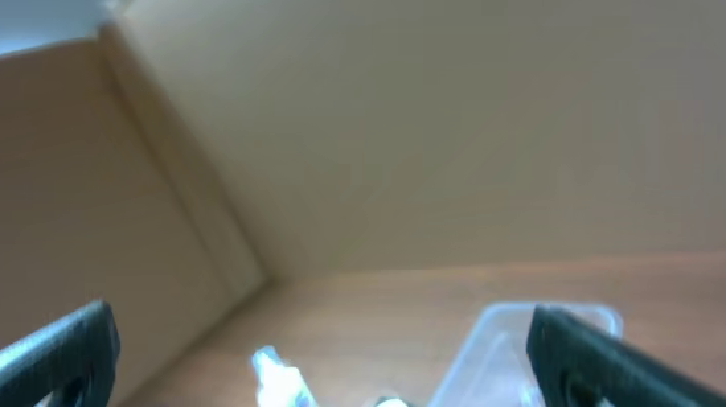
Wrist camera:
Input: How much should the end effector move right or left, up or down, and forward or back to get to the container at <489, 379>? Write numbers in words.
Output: Right six inches, then down eleven inches, then forward nine inches.
